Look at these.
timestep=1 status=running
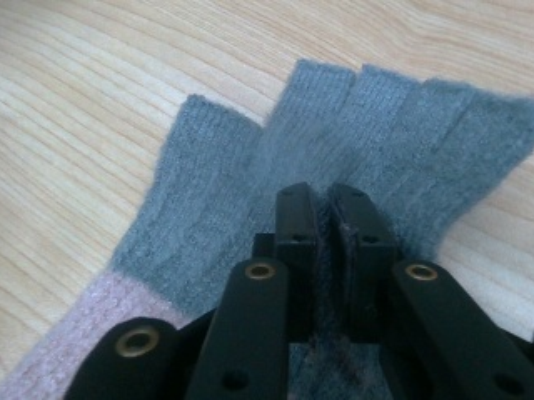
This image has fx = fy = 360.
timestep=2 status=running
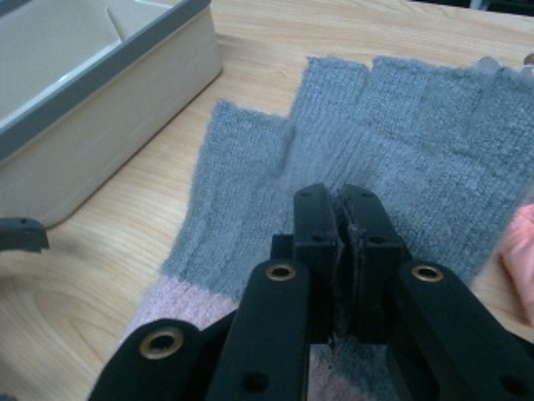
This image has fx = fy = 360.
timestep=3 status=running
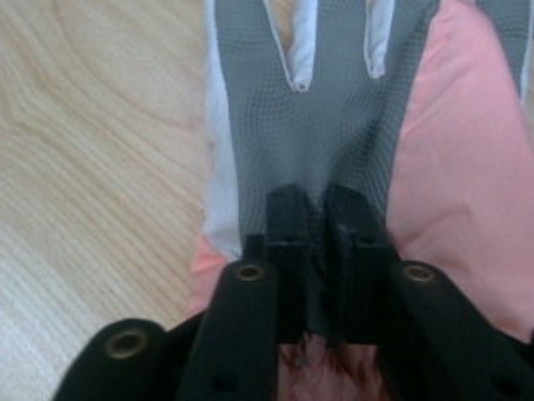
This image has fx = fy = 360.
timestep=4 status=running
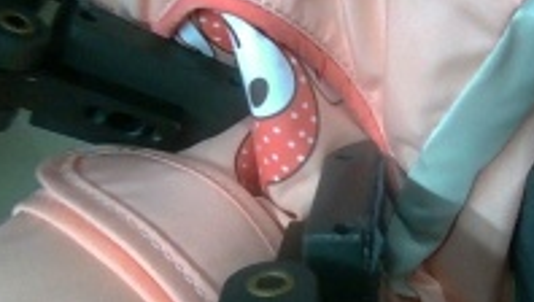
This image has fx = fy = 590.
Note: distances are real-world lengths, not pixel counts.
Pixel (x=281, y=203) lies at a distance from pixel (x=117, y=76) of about 40 millimeters.
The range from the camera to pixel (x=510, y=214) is 86 millimeters.
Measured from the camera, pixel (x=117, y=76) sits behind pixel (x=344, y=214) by 38 millimeters.
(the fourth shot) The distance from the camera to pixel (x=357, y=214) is 76 millimeters.
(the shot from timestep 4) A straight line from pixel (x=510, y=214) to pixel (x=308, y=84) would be 38 millimeters long.
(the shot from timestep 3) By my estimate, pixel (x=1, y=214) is 122 millimeters from the camera.
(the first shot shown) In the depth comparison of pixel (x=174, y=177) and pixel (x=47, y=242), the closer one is pixel (x=174, y=177).
